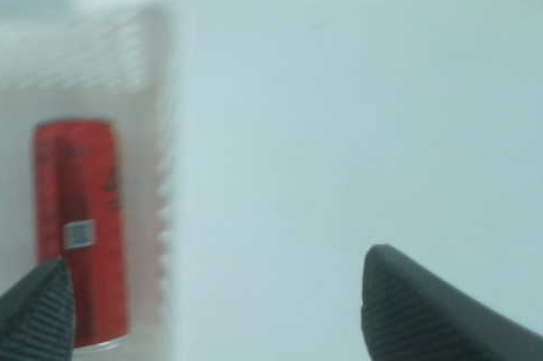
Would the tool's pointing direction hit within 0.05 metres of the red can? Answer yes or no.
No.
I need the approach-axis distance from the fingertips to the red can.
0.151 metres.
